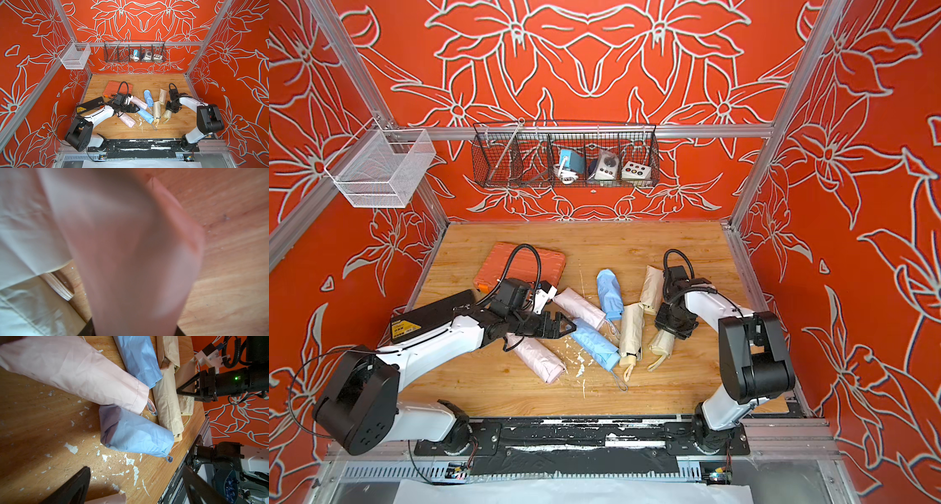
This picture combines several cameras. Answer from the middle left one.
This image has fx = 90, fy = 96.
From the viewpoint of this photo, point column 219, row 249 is 0.081 metres away.
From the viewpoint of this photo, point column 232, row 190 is 0.064 metres away.
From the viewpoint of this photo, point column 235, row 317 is 0.110 metres away.
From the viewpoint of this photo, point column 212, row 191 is 0.065 metres away.
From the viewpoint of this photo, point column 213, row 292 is 0.099 metres away.
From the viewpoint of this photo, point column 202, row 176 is 0.062 metres away.
